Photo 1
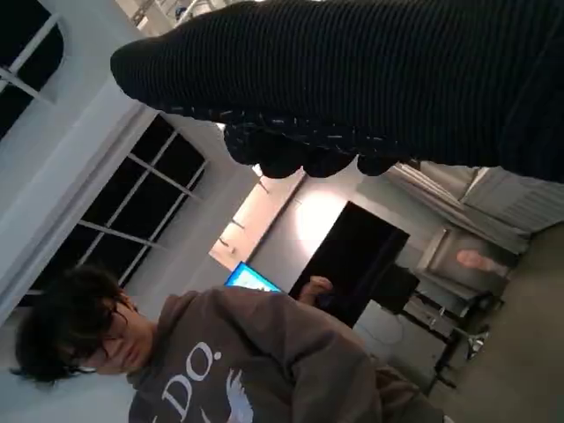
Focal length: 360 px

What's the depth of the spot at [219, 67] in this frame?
0.075 metres
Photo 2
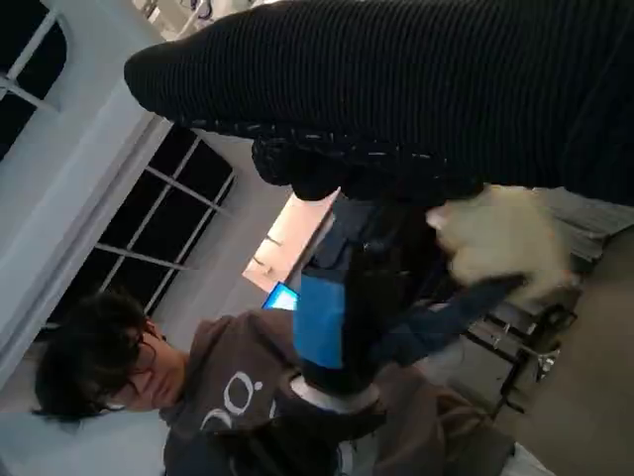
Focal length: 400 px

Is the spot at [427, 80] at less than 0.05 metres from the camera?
no
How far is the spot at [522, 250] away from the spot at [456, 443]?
0.477 metres
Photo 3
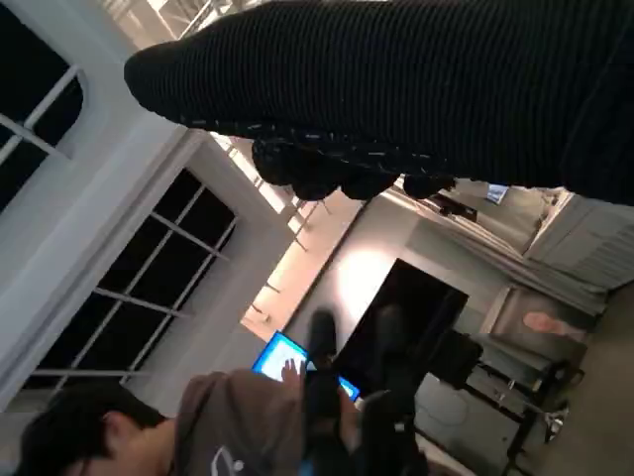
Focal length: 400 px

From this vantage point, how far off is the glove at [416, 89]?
0.061 metres
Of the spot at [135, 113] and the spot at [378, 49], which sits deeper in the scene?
the spot at [135, 113]
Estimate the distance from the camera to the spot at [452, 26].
0.058 metres
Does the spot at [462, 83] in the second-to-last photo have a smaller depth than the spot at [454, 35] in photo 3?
no
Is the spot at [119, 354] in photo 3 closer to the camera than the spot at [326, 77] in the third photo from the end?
no
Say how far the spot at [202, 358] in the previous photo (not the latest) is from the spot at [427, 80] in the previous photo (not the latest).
0.682 metres
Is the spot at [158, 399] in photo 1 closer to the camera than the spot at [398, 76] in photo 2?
no
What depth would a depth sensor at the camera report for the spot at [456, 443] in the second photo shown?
0.563 metres
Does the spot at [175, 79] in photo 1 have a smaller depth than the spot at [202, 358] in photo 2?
yes
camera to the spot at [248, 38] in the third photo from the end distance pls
0.071 metres
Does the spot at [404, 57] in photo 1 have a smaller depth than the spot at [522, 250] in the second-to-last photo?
yes
